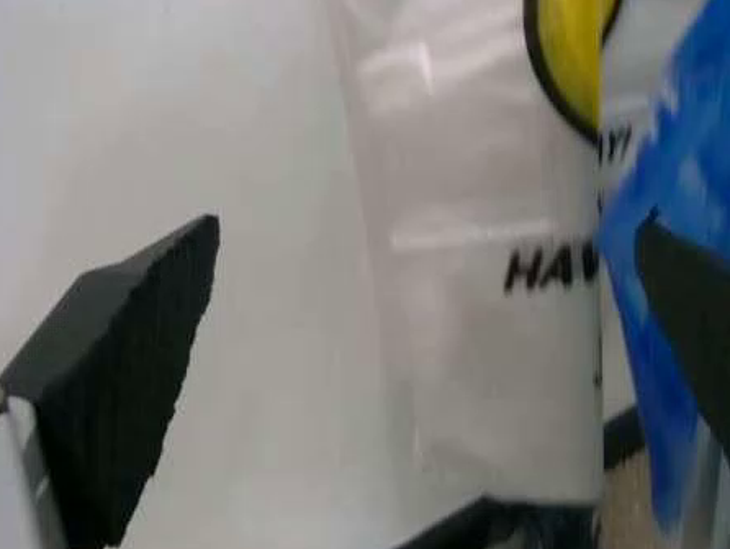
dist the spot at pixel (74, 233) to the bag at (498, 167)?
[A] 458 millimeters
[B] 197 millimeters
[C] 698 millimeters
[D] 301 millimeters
B
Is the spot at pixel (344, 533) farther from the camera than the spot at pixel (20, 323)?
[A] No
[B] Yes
B
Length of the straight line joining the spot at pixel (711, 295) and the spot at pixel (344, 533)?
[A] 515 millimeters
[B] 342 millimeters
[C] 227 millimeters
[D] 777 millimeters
B
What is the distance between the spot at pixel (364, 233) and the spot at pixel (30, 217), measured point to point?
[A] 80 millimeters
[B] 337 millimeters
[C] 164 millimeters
C
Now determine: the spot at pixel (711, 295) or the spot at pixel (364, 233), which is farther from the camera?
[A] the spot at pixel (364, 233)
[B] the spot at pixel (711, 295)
A
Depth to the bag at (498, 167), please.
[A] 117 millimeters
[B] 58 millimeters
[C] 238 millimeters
C
